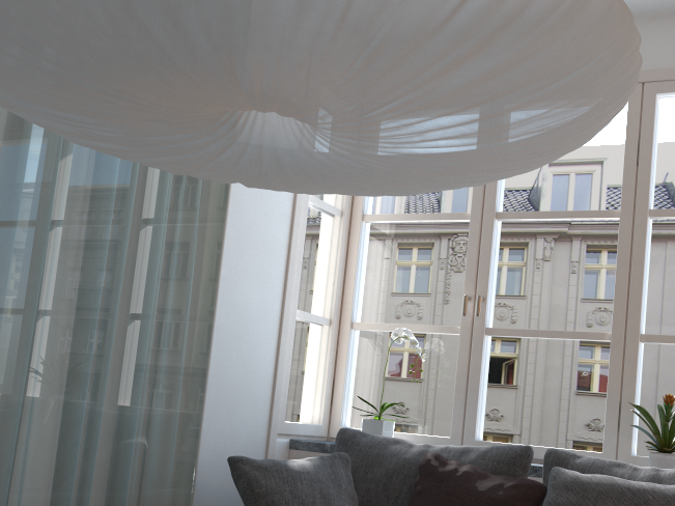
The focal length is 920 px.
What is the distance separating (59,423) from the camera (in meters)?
2.94

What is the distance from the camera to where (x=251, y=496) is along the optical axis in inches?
125

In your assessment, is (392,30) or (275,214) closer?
(392,30)

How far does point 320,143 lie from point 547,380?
6079cm

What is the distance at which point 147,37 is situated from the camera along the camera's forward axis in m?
1.48

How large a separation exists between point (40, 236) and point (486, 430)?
61144mm

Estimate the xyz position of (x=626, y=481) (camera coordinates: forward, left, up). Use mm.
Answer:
(2922, -956, -755)

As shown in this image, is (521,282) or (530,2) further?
(521,282)

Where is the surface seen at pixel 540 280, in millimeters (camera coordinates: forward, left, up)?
(62057, -13917, -1860)

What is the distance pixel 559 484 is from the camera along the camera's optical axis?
118 inches

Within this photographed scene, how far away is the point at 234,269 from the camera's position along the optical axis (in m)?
3.73

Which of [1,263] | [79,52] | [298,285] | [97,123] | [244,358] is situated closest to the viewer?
[79,52]

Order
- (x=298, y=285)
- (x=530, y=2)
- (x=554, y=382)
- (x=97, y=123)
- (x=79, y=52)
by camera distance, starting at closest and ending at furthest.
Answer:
(x=530, y=2) → (x=79, y=52) → (x=97, y=123) → (x=298, y=285) → (x=554, y=382)

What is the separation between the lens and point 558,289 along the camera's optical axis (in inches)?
2412

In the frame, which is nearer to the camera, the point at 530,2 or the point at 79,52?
the point at 530,2

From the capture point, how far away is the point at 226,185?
369 cm

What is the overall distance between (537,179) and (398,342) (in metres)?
60.9

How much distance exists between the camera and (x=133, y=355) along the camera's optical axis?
3.23 metres

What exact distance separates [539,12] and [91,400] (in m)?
2.17

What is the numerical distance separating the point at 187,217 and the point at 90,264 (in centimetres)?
51

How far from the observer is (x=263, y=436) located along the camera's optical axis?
12.8 ft

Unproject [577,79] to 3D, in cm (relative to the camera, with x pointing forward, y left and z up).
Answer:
(159, -41, 30)

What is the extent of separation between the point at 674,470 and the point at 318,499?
1.24 meters
